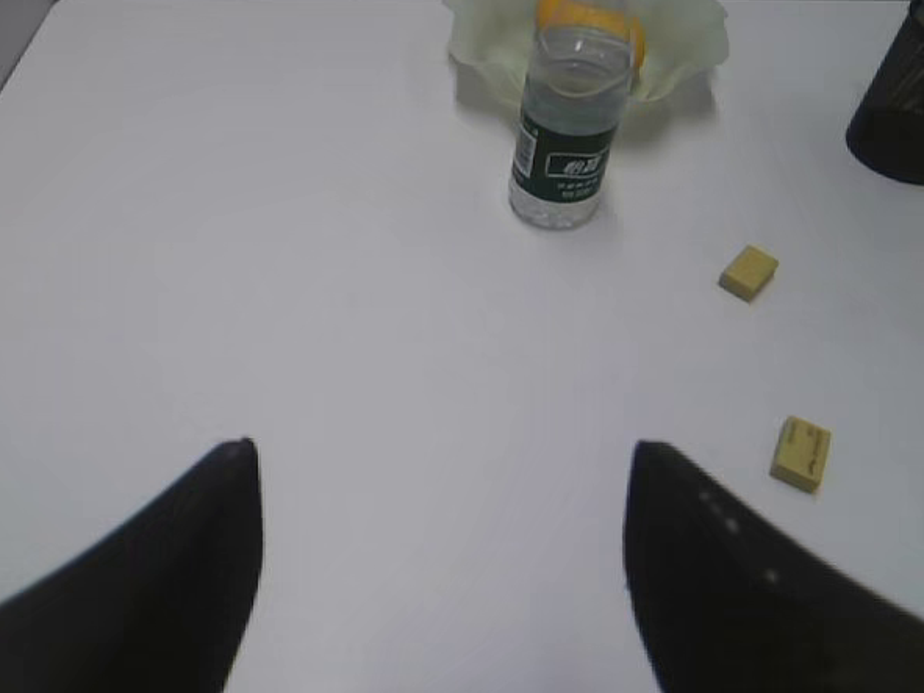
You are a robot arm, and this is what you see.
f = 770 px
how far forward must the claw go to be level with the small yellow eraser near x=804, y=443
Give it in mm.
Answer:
233 mm
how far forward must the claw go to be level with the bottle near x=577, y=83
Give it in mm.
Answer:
335 mm
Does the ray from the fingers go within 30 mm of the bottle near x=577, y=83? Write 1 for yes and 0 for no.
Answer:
0
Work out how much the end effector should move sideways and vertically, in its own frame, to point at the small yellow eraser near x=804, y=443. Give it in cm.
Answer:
Right by 18.6 cm, then down by 13.7 cm
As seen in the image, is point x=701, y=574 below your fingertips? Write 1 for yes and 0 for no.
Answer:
1
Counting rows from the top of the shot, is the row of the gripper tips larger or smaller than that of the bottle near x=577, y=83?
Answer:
Larger
